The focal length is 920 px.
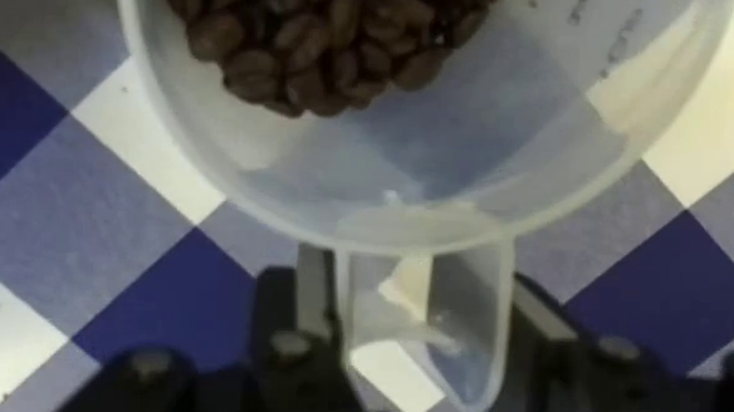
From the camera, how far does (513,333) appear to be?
152mm

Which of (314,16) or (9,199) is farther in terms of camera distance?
(9,199)

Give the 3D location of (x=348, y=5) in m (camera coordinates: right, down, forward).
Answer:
(-0.004, -0.037, 0.170)

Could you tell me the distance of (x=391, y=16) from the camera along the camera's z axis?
0.174 meters

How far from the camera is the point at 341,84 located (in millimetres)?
176

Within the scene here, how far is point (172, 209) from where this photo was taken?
21.7cm

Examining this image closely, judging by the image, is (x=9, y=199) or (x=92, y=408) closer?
(x=92, y=408)

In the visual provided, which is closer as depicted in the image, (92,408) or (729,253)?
(92,408)

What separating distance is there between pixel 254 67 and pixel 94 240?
0.075 meters

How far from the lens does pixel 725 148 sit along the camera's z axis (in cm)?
24.3

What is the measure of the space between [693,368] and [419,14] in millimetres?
142

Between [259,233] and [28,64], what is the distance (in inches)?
2.68

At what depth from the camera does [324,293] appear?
0.149 meters

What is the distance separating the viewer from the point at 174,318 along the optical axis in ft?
0.746

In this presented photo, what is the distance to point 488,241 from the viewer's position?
0.145 metres

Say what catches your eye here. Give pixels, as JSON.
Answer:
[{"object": "clear plastic jug", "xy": [532, 111]}]

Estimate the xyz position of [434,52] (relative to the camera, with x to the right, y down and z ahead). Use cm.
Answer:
(1.3, -3.0, 18.3)

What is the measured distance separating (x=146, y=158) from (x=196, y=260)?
29mm
